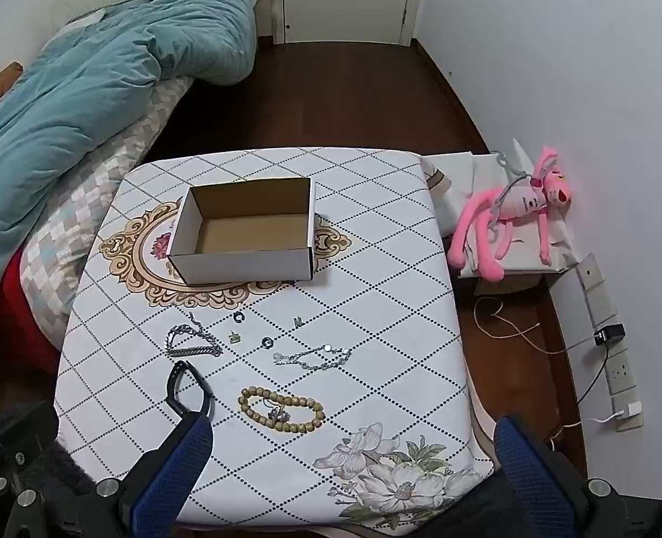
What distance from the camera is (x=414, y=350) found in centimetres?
39.0

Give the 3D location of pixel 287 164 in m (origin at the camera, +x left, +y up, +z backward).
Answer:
(0.076, 0.182, -0.565)

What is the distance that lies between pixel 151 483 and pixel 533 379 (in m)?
0.98

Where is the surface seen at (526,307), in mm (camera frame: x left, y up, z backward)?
(-597, -102, -904)

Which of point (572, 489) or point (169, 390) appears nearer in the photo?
point (572, 489)

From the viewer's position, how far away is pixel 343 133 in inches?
53.12

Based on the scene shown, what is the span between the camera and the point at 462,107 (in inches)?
54.67

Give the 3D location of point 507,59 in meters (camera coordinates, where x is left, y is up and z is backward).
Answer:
(-0.608, 0.794, -0.929)

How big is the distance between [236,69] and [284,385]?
1224mm

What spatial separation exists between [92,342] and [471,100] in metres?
1.58

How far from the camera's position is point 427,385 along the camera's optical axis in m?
0.37

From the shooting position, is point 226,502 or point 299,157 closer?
point 226,502

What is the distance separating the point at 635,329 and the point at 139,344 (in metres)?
0.92

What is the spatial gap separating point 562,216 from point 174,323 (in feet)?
3.08

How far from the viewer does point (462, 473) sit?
1.007 feet

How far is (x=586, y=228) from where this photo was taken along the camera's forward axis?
67.2 cm

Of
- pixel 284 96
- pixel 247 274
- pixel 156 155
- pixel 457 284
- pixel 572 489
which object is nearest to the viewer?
pixel 572 489

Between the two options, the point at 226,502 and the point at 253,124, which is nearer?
the point at 226,502

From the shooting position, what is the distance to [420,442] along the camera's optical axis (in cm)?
33.1

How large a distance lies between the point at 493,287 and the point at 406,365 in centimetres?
57.8

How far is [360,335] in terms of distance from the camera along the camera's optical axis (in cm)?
40.0

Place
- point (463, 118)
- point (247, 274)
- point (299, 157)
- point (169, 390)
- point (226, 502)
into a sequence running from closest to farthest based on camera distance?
1. point (226, 502)
2. point (169, 390)
3. point (247, 274)
4. point (299, 157)
5. point (463, 118)

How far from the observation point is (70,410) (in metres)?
0.33
